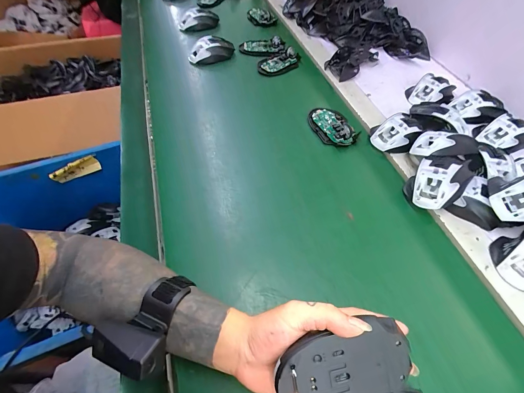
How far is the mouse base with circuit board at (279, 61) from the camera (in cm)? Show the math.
Edges: (259, 73), (298, 54)
Physical size ≈ 10.5 cm
Apparent size = √((298 - 259)² + (73 - 54)²) = 43 px
Focal length ≈ 270 px
Depth = focal length × physical size / apparent size = 270 × 10.5 / 43 = 65.9 cm
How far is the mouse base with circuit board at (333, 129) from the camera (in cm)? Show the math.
Edges: (314, 108), (349, 146)
Physical size ≈ 9.9 cm
Apparent size = √((349 - 314)² + (146 - 108)²) = 52 px
Depth = focal length × physical size / apparent size = 270 × 9.9 / 52 = 51.4 cm
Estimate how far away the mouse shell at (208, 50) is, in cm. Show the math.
Edges: (188, 57), (234, 48)
Physical size ≈ 11.6 cm
Apparent size = √((234 - 188)² + (57 - 48)²) = 47 px
Depth = focal length × physical size / apparent size = 270 × 11.6 / 47 = 66.6 cm
